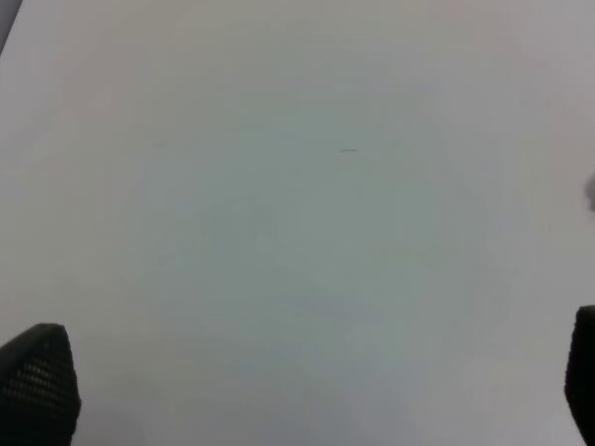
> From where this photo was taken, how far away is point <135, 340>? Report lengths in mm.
~373 mm
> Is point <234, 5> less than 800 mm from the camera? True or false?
True
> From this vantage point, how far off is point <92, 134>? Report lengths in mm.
~458 mm
